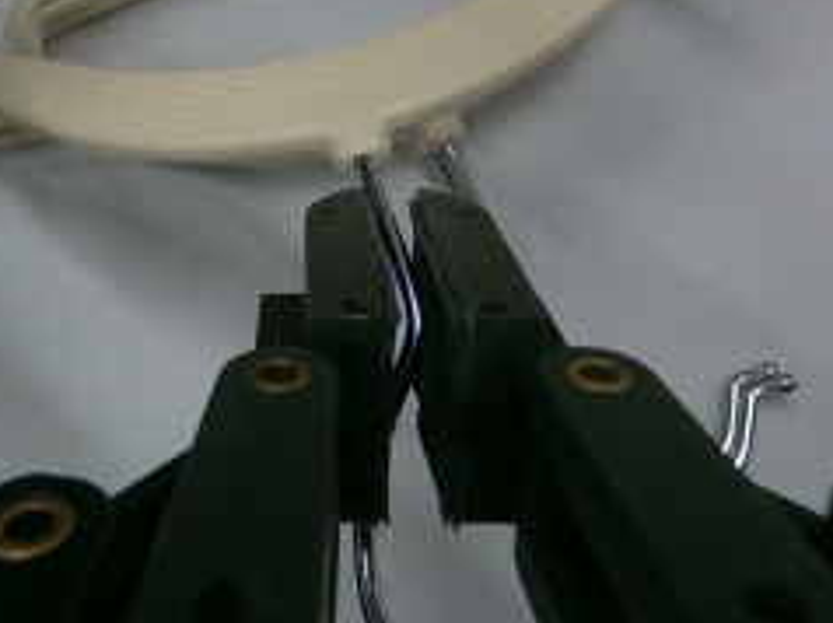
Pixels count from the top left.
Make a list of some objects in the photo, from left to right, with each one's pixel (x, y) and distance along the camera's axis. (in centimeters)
silver metal hook: [446, 159], 15.3 cm
silver metal hook: [750, 386], 13.0 cm

